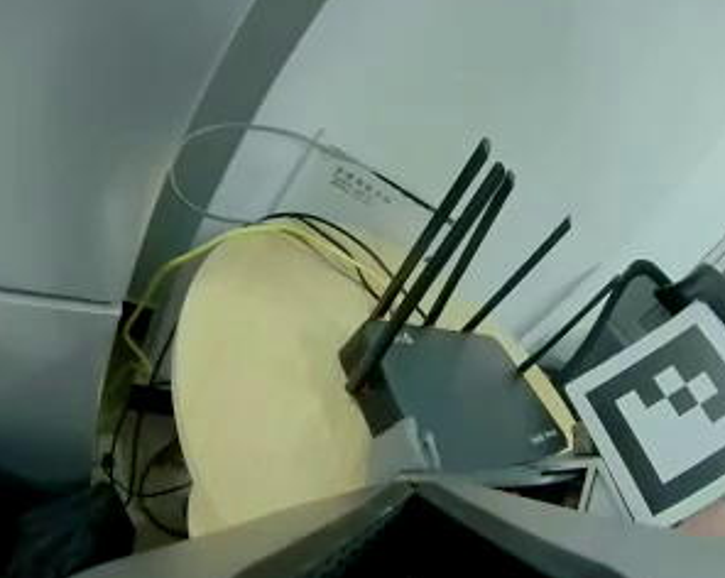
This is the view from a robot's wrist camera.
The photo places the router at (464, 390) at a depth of 338 mm.
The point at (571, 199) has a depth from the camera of 728 mm.
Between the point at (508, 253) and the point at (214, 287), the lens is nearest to the point at (214, 287).
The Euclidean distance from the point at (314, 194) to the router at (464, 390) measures 400 mm.
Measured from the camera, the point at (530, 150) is 629 mm away.
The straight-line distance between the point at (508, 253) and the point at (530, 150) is 248 mm.
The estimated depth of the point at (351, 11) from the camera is 434 mm.
